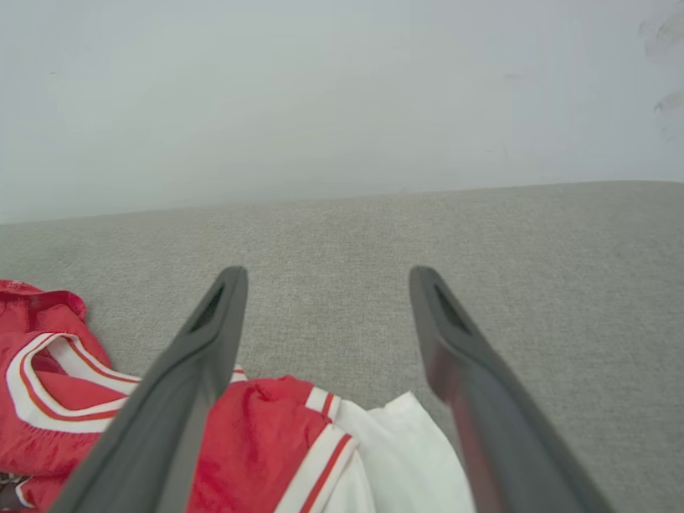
Checking: how far is the garment seen at column 41, row 402 from my camera right now? Reply in plain English. Answer: In this image, the depth of the garment seen at column 41, row 402 is roughly 211 mm.
Which is closer to where the photo was taken from, pixel column 367, row 396 or pixel column 660, row 79? Reply in plain English. Answer: Of pixel column 367, row 396 and pixel column 660, row 79, the shallower in depth is pixel column 367, row 396.
From where this photo was taken, how far away is pixel column 549, row 89? Reply in plain English. Answer: Pixel column 549, row 89 has a depth from the camera of 538 mm.
Next, the distance between the garment seen at column 41, row 402 and pixel column 660, row 79. Reply in plain English. Answer: As the crow flies, the garment seen at column 41, row 402 to pixel column 660, row 79 is 715 mm.
Pixel column 412, row 73: less than 800 mm from camera? True or false? Answer: true
Report the point-to-point distance between pixel column 463, row 42 and pixel column 214, row 77. Reply in plain English. Answer: In the real scene, pixel column 463, row 42 and pixel column 214, row 77 are separated by 337 mm, point to point.
Estimate the distance from the camera to pixel column 575, row 105. Reply in plain English. Answer: The photo places pixel column 575, row 105 at a depth of 547 mm.
What depth would a depth sensor at the camera report for pixel column 463, row 42? Reply in plain English. Answer: Pixel column 463, row 42 has a depth from the camera of 515 mm.
